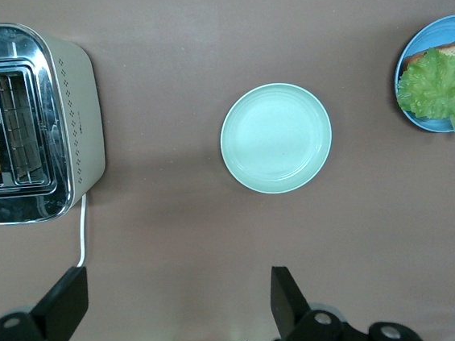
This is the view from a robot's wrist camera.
Where should a text box go to avoid covering the toaster, left or right? Answer in JSON.
=> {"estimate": "right"}
Want the toaster farther from the image centre? Push it from which side, left or right? Answer in JSON.
=> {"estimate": "right"}
